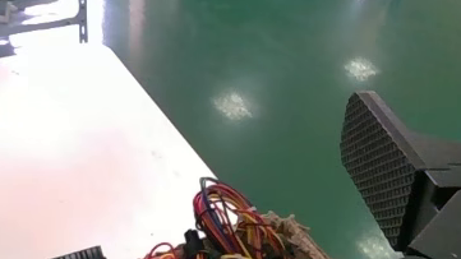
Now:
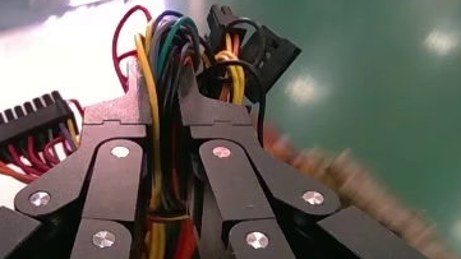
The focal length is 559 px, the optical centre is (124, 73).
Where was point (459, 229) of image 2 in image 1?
[365, 248]
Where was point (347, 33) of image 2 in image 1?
[280, 63]
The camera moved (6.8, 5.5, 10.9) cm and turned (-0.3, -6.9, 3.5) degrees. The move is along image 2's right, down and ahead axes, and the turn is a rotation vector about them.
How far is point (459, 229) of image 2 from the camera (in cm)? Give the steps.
Match in image 1: (365, 248)
Lens distortion: small
Without the rotation = (365, 248) rotated by (0.3, 6.9, -3.5) degrees = (460, 238)
Parallax in y = 238 - 229 = 9 px, too small to triangulate
Depth by eye ~ 142.7 cm
